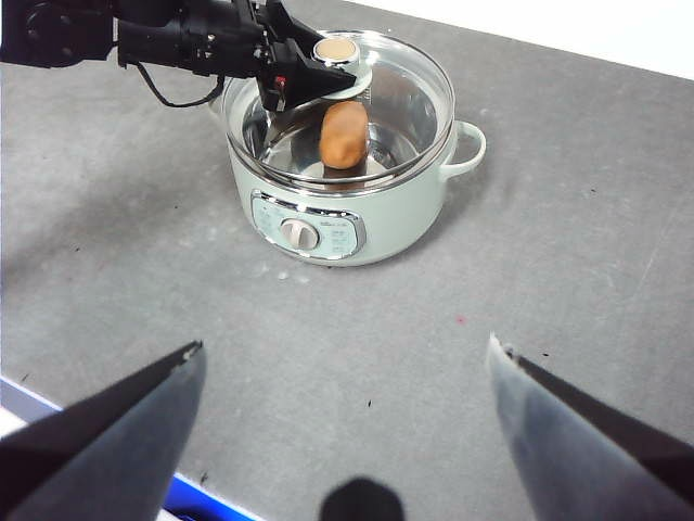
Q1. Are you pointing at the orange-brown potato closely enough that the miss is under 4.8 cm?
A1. Yes.

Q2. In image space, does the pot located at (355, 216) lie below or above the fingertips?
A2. Above.

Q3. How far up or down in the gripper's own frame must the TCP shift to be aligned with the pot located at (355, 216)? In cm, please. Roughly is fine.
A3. Down by 6 cm.

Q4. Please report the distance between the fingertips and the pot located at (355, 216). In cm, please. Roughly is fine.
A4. 34 cm.

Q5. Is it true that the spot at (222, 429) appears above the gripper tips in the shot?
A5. No.

